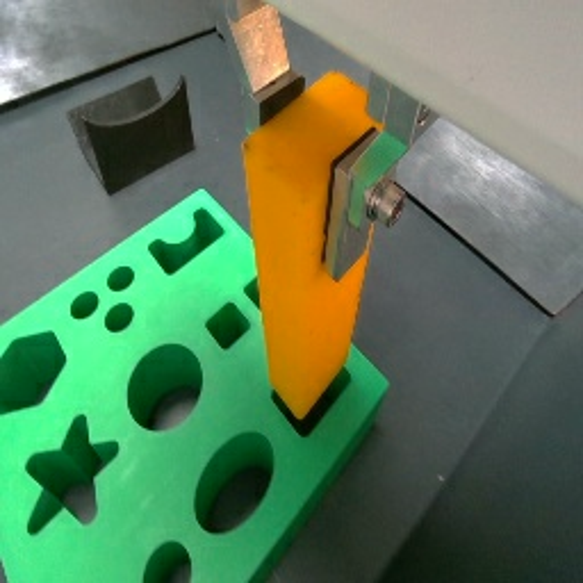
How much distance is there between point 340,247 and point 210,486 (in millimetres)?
175

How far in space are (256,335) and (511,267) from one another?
0.281m

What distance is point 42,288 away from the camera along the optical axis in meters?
0.355

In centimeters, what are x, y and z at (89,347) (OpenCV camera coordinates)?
(-14.6, 3.0, 26.5)

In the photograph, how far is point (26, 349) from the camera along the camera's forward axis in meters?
0.275

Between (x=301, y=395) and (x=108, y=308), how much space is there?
17.1 centimetres

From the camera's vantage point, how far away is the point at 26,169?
0.446m

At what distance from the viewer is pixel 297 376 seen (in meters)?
0.197

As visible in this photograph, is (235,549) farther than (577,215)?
No

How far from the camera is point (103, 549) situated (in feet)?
0.658

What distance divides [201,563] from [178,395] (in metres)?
0.122

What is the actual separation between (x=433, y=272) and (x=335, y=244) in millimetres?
288

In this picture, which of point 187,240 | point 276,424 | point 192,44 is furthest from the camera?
point 192,44

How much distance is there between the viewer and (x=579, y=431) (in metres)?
0.190

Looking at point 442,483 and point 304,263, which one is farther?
point 442,483

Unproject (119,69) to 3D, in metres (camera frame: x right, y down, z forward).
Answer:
(-0.271, -0.276, 0.579)

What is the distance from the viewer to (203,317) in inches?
11.08

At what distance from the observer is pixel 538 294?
35.7 centimetres

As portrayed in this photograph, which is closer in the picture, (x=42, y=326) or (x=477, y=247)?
(x=42, y=326)

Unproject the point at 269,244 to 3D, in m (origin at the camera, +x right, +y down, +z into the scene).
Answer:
(-0.006, -0.015, 0.144)

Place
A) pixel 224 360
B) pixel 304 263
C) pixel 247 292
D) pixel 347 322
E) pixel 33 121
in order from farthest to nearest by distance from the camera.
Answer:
1. pixel 33 121
2. pixel 247 292
3. pixel 224 360
4. pixel 347 322
5. pixel 304 263

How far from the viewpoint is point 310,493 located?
0.723 ft

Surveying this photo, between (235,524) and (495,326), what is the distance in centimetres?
27.6
